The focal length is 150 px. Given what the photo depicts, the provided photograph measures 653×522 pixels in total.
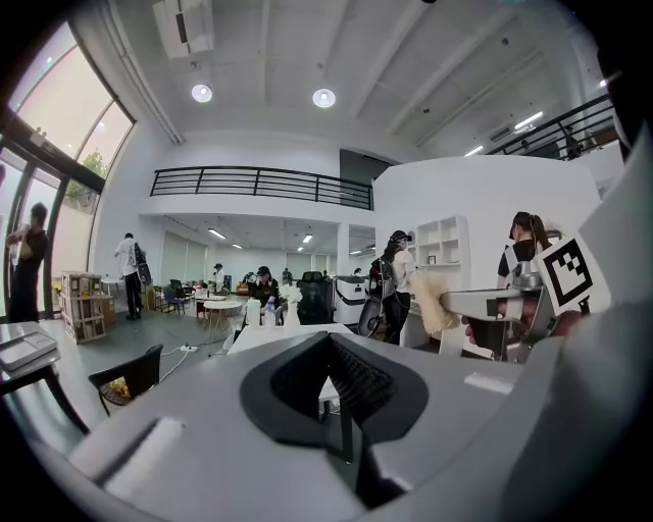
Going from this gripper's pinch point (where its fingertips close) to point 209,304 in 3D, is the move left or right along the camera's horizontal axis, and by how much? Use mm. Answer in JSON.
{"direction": "left", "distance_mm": 1571}

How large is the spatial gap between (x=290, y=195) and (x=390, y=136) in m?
3.88

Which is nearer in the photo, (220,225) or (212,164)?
(212,164)

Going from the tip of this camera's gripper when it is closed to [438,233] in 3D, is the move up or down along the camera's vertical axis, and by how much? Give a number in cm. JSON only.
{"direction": "up", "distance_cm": 44.9}

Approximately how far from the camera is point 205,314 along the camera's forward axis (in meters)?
2.98

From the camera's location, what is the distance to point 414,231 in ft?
8.13

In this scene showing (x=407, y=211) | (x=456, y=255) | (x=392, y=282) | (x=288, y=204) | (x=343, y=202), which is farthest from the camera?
(x=343, y=202)

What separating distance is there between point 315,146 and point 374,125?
6.923 ft

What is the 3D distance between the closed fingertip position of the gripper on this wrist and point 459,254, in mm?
2350

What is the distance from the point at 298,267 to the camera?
21.372 ft

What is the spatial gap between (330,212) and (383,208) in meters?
1.36

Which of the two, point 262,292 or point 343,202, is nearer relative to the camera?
point 262,292

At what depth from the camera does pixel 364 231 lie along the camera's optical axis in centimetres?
452.3

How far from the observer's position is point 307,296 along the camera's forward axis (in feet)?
8.17

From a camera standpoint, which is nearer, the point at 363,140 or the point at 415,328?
the point at 415,328

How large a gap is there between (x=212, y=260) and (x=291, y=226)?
4141 millimetres

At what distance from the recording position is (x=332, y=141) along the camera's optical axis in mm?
3846

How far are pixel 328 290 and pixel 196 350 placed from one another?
235.0 centimetres

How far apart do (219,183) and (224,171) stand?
1.101 ft

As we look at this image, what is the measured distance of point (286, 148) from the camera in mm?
3721

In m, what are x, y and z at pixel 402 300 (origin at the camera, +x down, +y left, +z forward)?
(0.424, -0.777, 1.441)

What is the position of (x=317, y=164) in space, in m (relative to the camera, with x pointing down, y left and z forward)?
(-2.667, 0.225, 3.974)

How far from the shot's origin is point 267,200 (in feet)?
11.29

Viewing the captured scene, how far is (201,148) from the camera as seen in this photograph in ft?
10.05

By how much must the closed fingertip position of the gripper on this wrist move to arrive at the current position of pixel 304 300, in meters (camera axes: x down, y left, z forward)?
(0.633, 0.356, 2.355)

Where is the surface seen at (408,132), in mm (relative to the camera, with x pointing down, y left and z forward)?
(-4076, -2660, 3770)

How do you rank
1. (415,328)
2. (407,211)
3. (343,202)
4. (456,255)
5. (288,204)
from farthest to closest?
1. (343,202)
2. (288,204)
3. (407,211)
4. (415,328)
5. (456,255)
